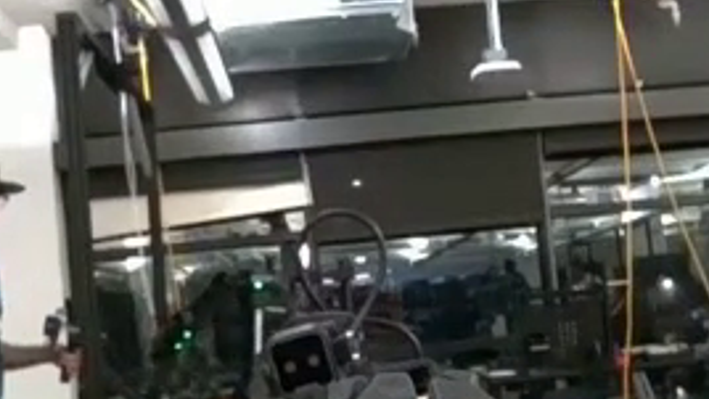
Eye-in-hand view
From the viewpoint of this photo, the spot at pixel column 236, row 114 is four hundred fifty-five centimetres away.
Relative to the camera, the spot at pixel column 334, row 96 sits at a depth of four hundred sixty centimetres.
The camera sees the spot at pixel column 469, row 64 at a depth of four hundred sixty-nine centimetres.
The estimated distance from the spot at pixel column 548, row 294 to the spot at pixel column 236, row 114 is one hundred eighty-nine centimetres.
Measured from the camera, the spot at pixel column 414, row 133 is four hundred sixty-one centimetres away.
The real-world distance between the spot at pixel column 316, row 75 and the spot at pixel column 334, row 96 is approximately fifteen centimetres.
